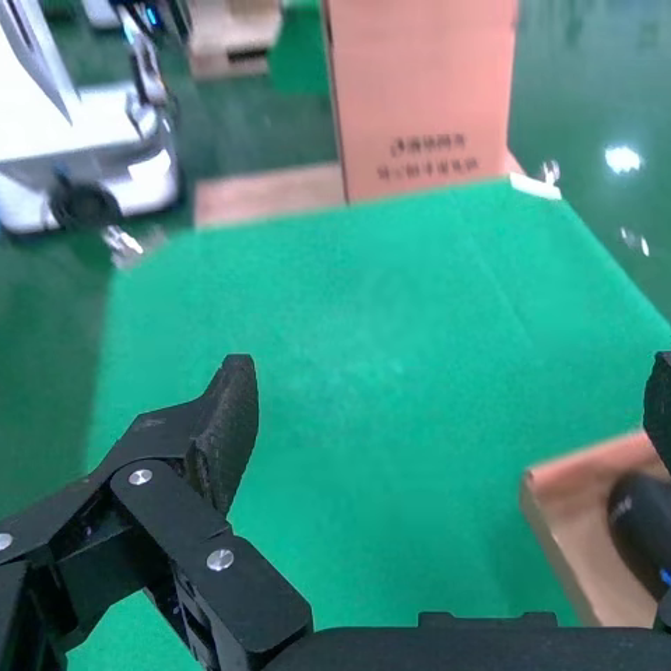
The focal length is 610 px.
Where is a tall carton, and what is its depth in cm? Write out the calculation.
Location: (421, 84)
Edge pixels: (333, 101), (509, 98)
Size in pixels = sqrt((509 - 333)^2 + (101 - 98)^2) = 176 px
Actual size: about 38.3 cm
Distance = focal length * actual size / size in pixels = 610 * 38.3 / 176 = 132.7 cm
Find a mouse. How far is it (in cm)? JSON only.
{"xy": [646, 524], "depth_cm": 43.4}
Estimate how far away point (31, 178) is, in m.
1.826
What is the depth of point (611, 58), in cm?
255.1
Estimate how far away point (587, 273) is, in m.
0.721
